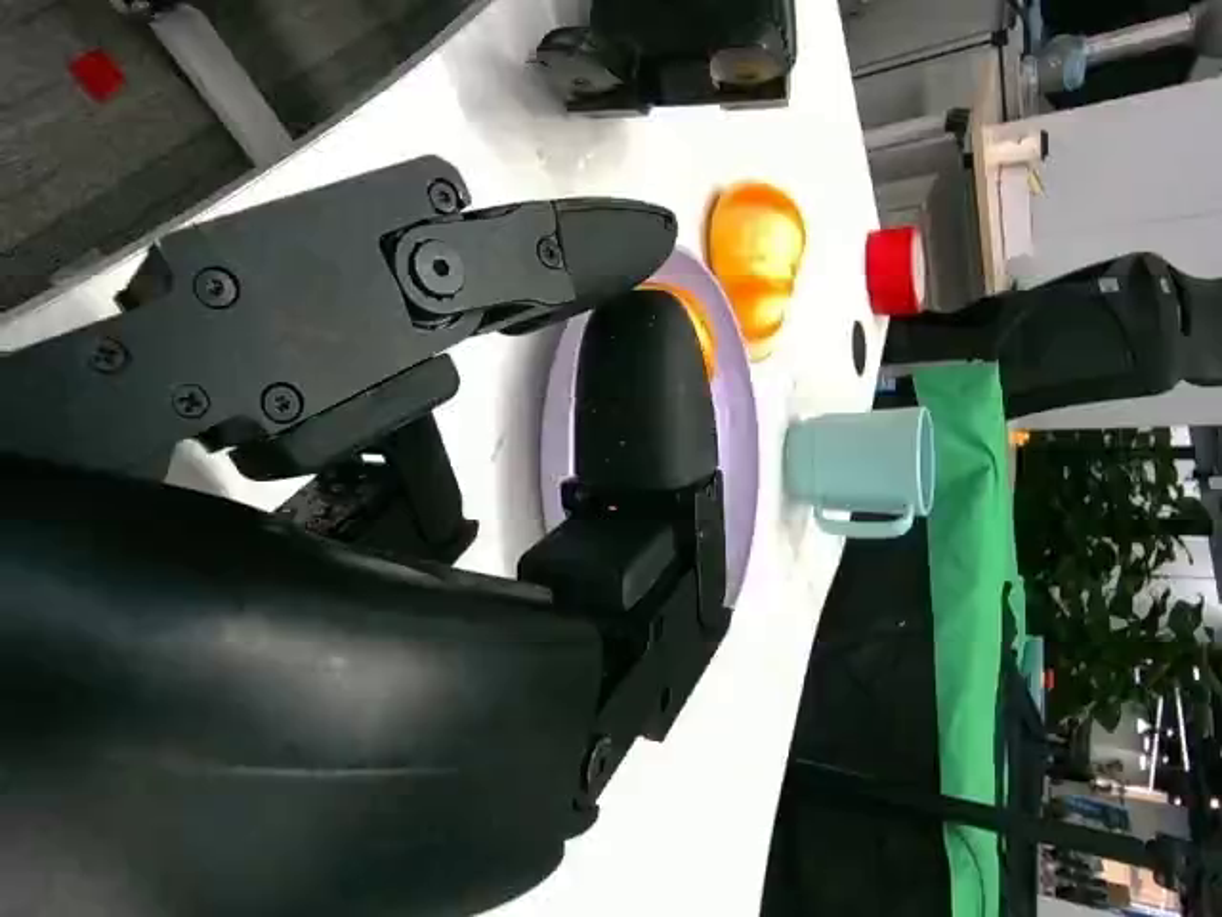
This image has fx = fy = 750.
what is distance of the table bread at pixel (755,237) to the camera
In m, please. 0.422
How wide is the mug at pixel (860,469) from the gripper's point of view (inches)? 4.4
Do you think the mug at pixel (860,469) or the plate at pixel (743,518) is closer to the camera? plate
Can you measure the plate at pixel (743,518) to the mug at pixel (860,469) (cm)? 15.4
